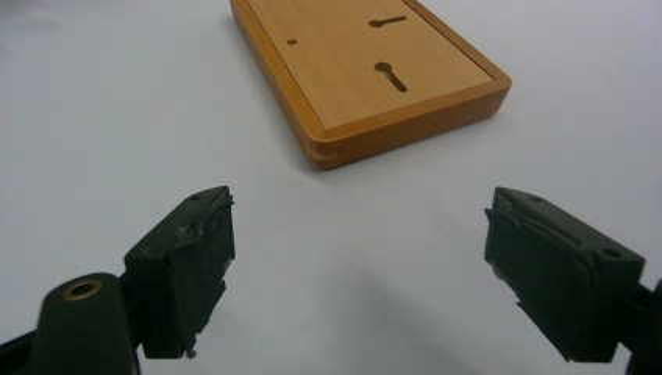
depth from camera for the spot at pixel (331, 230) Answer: 6.1 in
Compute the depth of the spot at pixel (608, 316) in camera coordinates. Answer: 2.5 in
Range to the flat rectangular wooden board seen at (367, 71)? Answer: 7.4 in
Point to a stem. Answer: Stem not found
